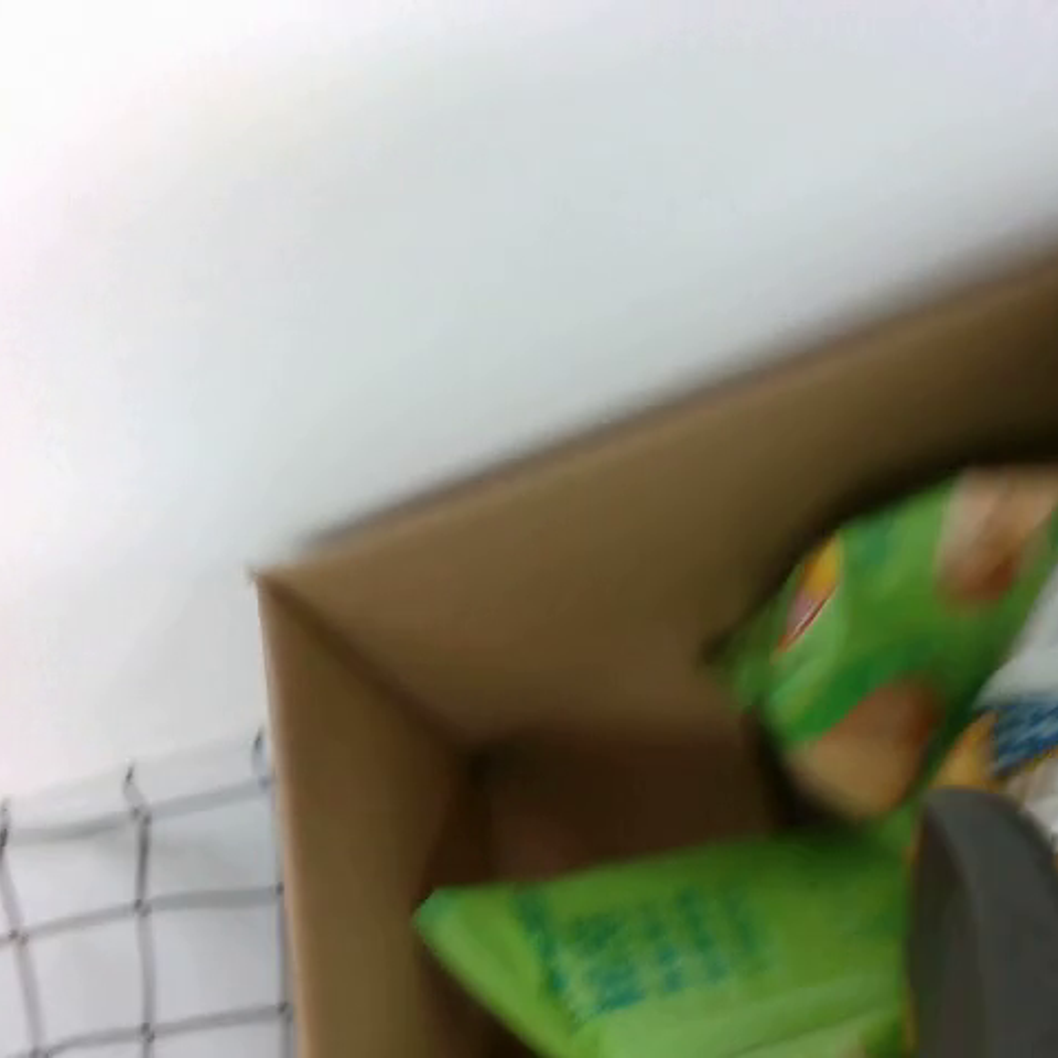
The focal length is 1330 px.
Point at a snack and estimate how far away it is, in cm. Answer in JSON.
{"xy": [865, 662], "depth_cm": 31.1}
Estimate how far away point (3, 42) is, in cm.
24.8
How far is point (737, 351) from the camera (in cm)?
35.5
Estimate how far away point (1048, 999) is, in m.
0.078
